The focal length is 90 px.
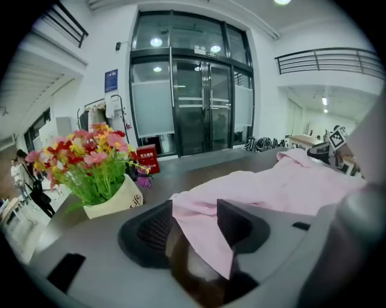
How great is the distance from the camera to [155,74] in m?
1.552

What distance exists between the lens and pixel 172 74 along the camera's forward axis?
1599 mm

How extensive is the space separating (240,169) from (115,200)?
0.350m

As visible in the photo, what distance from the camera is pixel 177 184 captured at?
0.258 metres

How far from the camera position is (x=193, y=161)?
6.991ft

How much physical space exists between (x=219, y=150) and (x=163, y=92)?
2.131 m

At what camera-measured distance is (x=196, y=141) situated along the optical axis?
2382 mm

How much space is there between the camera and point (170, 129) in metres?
2.115

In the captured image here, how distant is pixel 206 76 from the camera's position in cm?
182.7

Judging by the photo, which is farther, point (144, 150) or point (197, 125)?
point (197, 125)

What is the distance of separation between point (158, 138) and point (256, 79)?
3471mm

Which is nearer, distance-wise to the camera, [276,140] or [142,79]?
[142,79]

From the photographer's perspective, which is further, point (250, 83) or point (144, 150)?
point (250, 83)

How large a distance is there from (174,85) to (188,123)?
0.976m

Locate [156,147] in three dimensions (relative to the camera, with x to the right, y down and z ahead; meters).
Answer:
(-0.968, -0.198, 2.208)

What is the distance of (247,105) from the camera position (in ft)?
8.140

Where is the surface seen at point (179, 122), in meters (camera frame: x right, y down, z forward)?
(-0.361, -0.773, 2.076)
